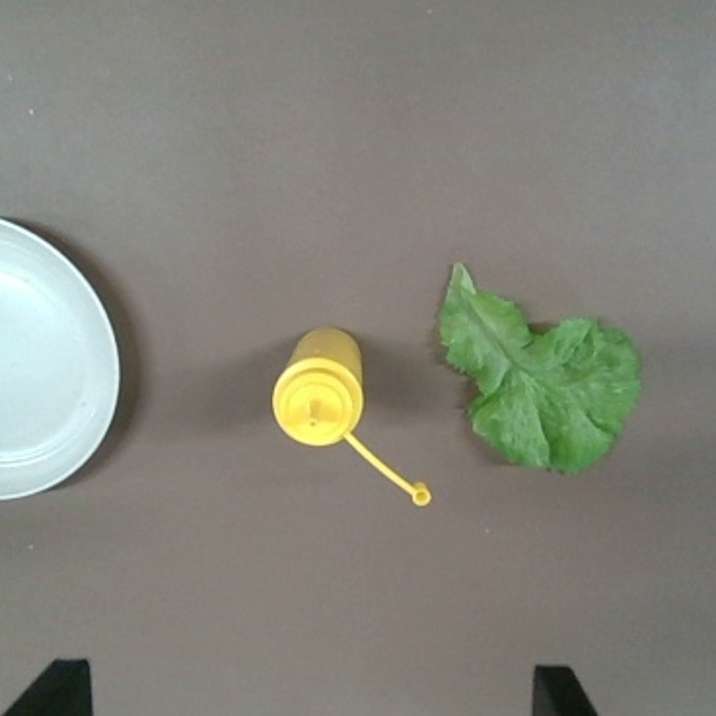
- Using only one horizontal arrow key, which one, right or left, walks a crosshair from the yellow squeeze bottle located at 318,393 onto the leaf?
- Right.
- In the camera's view, shifting the gripper which way, right or left, would narrow the sideways gap to the leaf?
- Right.
